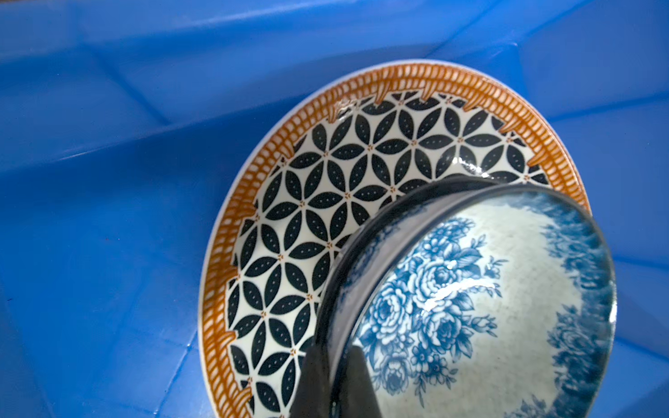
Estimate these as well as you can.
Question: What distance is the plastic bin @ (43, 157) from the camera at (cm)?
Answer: 14 centimetres

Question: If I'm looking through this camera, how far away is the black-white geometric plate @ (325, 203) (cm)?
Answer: 16 centimetres

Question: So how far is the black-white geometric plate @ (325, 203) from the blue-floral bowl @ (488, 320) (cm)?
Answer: 9 centimetres

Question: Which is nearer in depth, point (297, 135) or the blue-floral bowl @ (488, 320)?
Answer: point (297, 135)

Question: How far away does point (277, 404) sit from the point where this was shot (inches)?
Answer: 6 inches

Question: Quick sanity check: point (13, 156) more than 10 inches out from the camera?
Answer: nope

